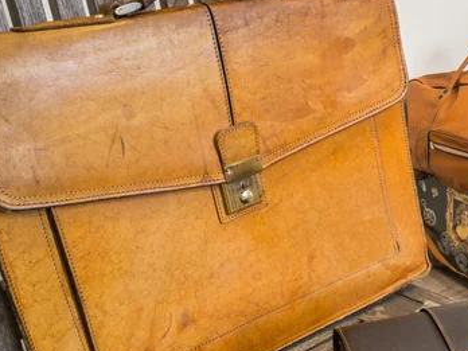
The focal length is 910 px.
Edge to edge, the brass lock spans 3.8 centimeters.
Measured along its longest side, the brass lock is about 5.7 centimeters.
From the viewpoint of this photo, the brass lock is 81.0 centimeters away.
